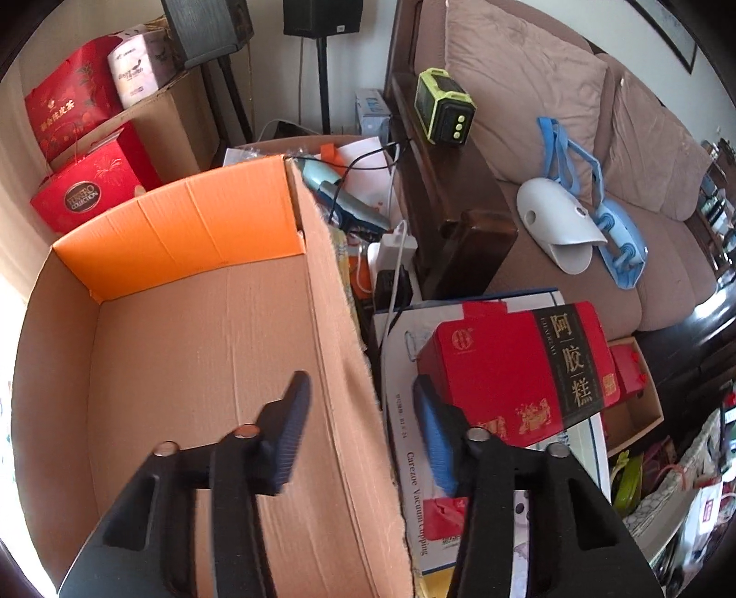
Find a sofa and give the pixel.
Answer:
(598, 161)

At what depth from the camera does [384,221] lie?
0.500 m

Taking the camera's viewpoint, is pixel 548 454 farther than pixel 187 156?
No

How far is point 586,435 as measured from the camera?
23.8 cm

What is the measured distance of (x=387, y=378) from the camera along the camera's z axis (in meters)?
0.274

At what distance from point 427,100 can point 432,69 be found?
95 mm

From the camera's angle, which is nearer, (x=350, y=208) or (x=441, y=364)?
(x=441, y=364)

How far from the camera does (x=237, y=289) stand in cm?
21.6

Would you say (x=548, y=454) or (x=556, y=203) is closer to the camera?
(x=548, y=454)

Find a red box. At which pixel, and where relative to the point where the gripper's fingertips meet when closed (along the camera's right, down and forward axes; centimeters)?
(515, 368), offset (12.5, 1.5, 7.6)

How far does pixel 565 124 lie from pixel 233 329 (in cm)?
84.5

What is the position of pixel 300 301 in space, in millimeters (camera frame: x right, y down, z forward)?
(-46, -3, 213)

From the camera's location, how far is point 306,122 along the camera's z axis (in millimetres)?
765

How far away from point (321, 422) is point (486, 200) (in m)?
0.310

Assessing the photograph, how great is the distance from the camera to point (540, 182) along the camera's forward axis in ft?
1.606

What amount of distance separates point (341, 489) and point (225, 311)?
157 mm

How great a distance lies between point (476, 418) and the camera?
187 mm

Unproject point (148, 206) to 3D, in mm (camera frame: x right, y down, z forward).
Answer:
(-144, -67, 144)

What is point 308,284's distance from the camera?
0.723ft

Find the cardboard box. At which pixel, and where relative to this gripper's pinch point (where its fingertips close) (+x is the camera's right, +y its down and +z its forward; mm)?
(207, 368), offset (-115, 10, 56)
